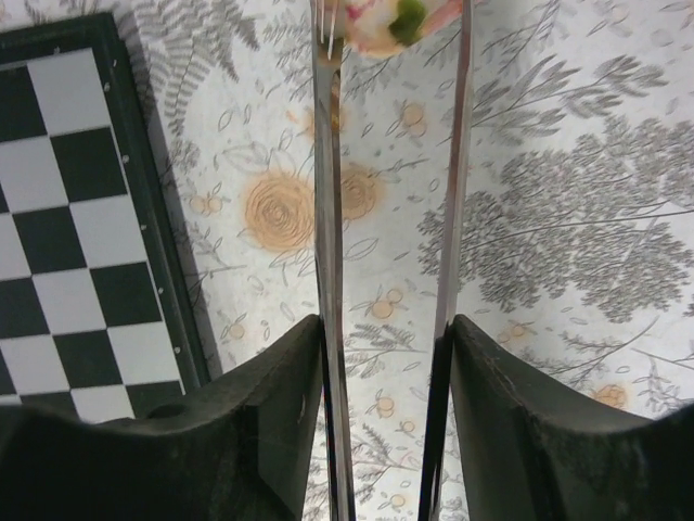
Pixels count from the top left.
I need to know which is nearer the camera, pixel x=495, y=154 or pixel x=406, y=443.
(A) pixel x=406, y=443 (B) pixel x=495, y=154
B
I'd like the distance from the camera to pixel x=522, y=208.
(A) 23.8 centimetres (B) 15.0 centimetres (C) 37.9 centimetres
A
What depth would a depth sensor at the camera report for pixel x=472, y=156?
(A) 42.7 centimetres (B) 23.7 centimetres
B
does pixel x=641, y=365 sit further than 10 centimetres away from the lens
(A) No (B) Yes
B
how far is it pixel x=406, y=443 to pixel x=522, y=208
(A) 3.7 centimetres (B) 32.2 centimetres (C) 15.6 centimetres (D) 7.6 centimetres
C
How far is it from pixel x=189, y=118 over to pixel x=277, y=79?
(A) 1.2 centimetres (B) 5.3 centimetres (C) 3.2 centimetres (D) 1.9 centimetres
B
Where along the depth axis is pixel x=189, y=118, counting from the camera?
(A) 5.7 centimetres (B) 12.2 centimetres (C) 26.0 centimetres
C
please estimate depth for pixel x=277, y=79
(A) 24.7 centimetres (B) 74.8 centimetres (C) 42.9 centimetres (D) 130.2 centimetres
A
